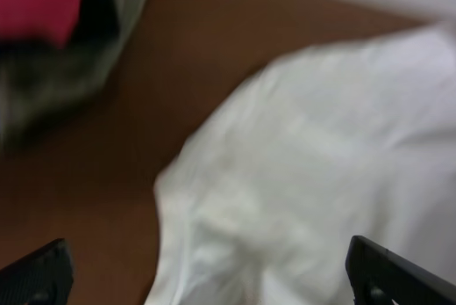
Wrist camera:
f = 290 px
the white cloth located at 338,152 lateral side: Right
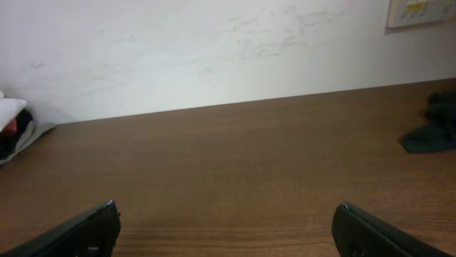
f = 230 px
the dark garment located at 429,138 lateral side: Right
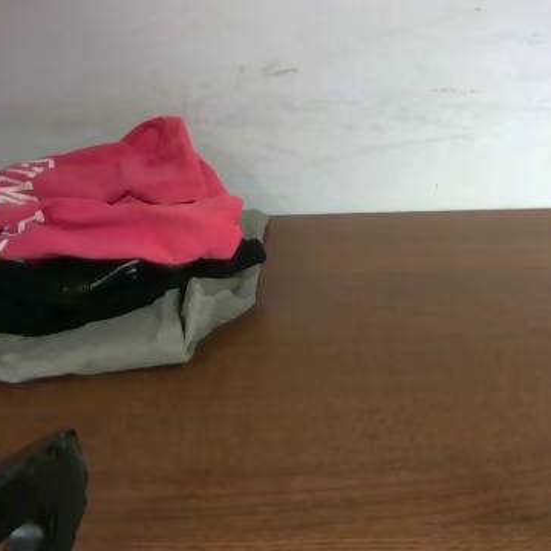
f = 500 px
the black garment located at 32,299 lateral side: Left
